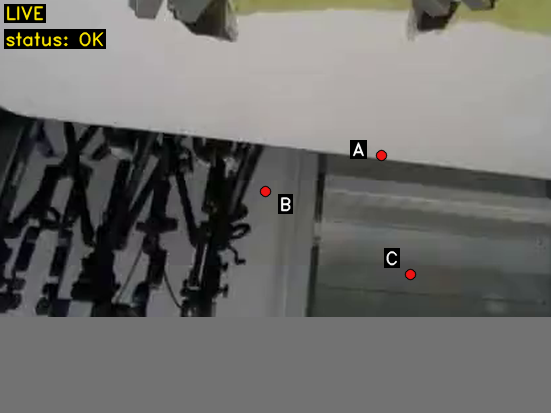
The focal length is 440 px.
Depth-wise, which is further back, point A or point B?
point B
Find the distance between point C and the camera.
around 1.41 m
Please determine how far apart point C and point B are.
around 0.57 m
